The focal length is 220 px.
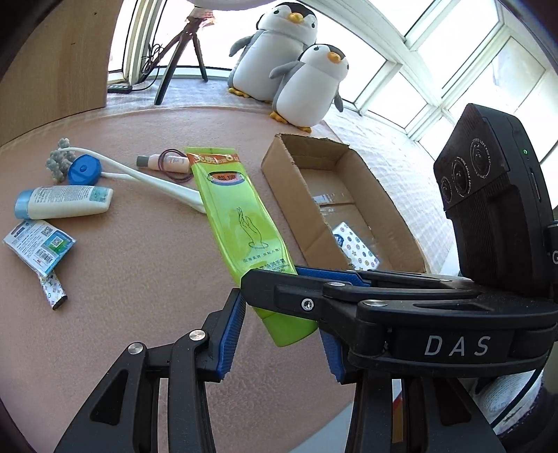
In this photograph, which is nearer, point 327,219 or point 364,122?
point 327,219

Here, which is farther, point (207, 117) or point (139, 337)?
point (207, 117)

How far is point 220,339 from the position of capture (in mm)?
73

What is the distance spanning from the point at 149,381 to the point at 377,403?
0.249ft

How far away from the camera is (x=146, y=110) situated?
0.279m

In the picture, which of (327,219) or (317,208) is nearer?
(317,208)

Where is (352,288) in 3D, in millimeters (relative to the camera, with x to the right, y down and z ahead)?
(24, 17, 69)

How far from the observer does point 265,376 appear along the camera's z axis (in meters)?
0.173

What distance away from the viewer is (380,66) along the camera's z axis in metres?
0.633

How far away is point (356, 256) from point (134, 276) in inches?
9.66

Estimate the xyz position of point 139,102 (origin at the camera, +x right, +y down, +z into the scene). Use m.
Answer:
(-0.275, -0.263, 0.288)

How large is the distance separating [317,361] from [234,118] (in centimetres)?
41.8

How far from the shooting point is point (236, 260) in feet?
0.394

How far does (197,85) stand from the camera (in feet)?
1.300

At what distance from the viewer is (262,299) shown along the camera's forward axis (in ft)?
0.321

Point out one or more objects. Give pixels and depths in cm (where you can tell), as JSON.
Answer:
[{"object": "white tube", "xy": [63, 202]}, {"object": "small patterned tube", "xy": [52, 291]}, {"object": "blue disc", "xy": [84, 170]}, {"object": "white massager", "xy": [140, 176], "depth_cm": 19.5}, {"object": "barcode sachet", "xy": [38, 246]}]

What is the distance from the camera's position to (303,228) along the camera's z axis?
251mm

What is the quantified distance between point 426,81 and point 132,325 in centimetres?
140.6
